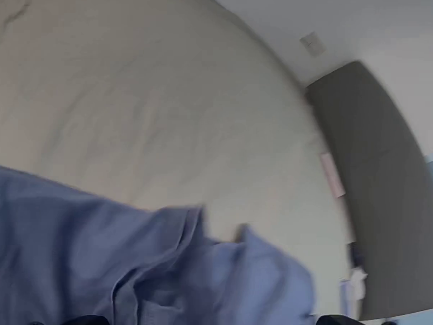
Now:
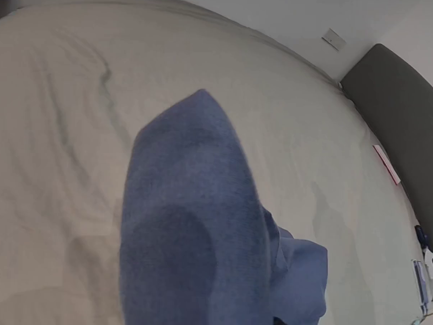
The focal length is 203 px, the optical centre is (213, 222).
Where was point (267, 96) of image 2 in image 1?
[202, 62]
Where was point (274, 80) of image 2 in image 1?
[222, 53]
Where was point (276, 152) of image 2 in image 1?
[178, 118]
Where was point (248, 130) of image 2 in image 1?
[147, 85]
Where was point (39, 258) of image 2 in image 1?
out of view
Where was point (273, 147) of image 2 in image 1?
[175, 111]
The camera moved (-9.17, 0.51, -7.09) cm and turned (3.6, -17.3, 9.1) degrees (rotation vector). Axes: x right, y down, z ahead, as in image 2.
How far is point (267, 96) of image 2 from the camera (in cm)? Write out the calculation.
Match in image 1: (202, 62)
Lens distortion: too large to triangulate
Depth ≈ 38.7 cm
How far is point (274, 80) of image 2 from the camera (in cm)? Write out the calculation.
Match in image 1: (222, 53)
Lens distortion: too large to triangulate
Depth ≈ 45.8 cm
